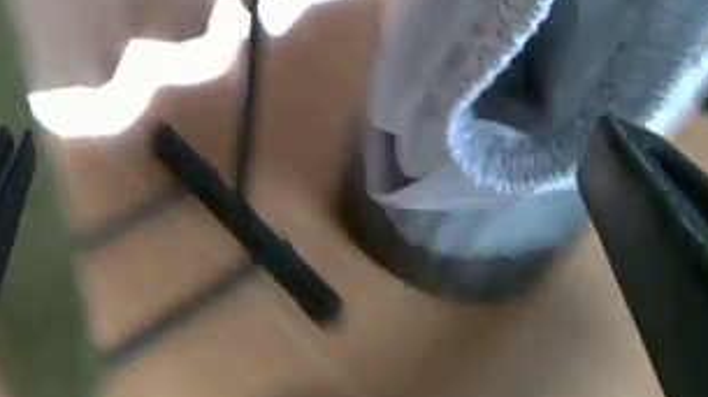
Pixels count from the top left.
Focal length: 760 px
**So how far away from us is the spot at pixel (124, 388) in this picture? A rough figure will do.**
approximately 33 inches

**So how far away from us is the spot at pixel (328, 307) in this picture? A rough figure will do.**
approximately 38 inches

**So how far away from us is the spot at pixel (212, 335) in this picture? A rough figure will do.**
approximately 35 inches

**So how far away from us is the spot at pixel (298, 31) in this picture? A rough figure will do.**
approximately 48 inches

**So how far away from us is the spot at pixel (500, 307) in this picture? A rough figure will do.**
approximately 40 inches

